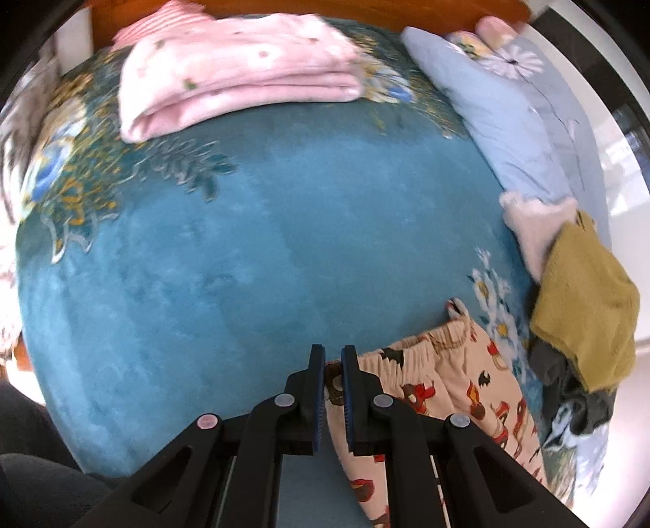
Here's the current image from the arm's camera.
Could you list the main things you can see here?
Bed with blue floral cover, pillows, folded pink blanket, assorted clothes, black gripper

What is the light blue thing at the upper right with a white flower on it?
It looks like a pillow in a light blue pillowcase.

Estimate depth: the teal floral blanket at x=252, y=252. Answer in cm.
22.5

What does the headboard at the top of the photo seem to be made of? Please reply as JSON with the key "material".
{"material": "wood"}

What depth would a depth sensor at the camera report for the spot at x=330, y=489, in cm?
17.2

How far does the spot at x=512, y=118 lie from the point of view of this shot, in cm?
35.3

